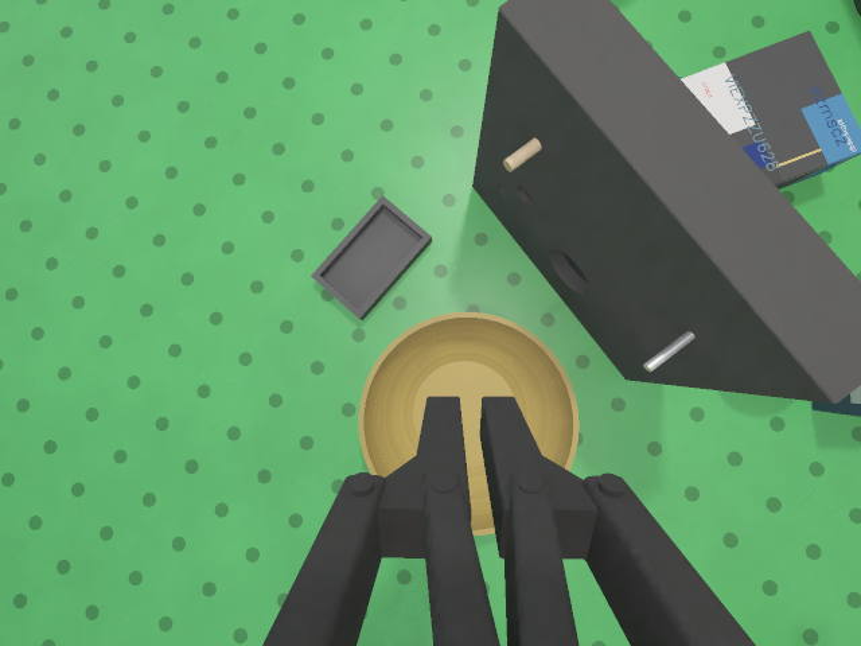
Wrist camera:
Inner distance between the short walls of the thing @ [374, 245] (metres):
0.071 m
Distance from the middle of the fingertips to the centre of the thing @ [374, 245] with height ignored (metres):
0.110 m
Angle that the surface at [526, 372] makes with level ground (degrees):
44 deg
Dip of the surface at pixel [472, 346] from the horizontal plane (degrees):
40 deg
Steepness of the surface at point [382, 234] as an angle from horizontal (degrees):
0 deg
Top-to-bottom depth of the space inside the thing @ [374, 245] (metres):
0.008 m
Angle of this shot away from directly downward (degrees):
6 deg
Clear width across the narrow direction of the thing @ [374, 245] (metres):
0.039 m
